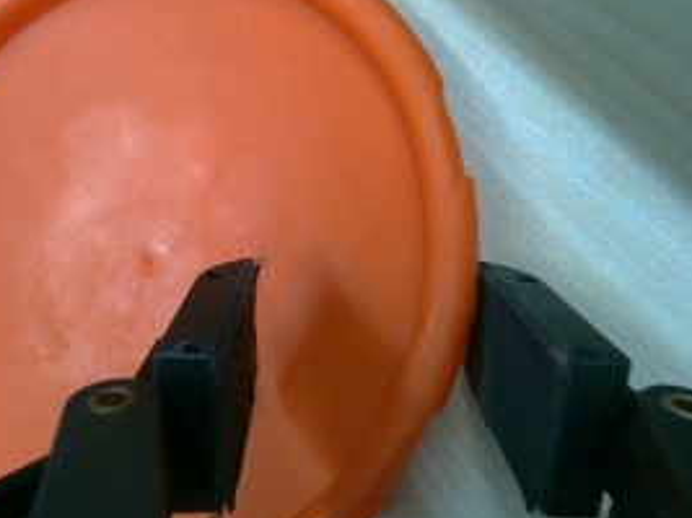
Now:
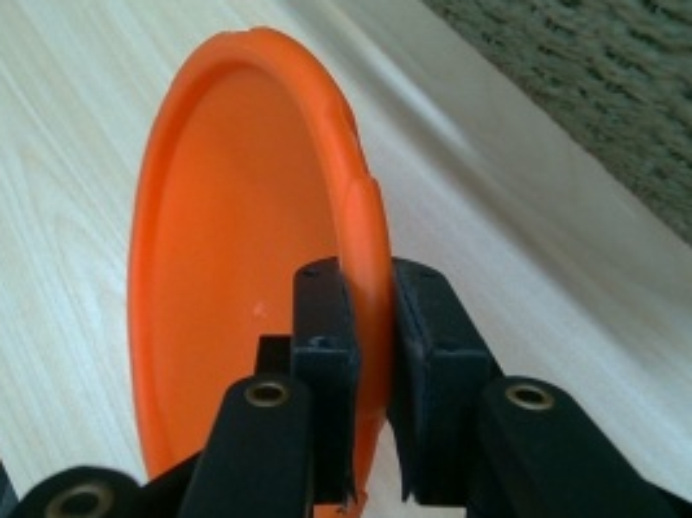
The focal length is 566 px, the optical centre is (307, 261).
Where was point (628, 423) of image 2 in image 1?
out of view
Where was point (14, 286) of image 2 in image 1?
out of view
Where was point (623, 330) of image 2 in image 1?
out of view
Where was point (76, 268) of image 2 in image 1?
out of view
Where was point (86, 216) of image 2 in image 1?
out of view
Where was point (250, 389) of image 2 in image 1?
on the gripper
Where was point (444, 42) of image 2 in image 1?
out of view
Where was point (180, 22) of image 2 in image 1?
out of view
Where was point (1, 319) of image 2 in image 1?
out of view
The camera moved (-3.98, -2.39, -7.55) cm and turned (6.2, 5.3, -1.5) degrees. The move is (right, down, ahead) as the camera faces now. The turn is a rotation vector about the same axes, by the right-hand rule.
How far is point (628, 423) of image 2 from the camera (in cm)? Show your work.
Match in image 1: out of view, so can't triangulate
Depth ≈ 17.7 cm
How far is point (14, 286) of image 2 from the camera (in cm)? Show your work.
Match in image 1: out of view, so can't triangulate
Depth ≈ 24.5 cm
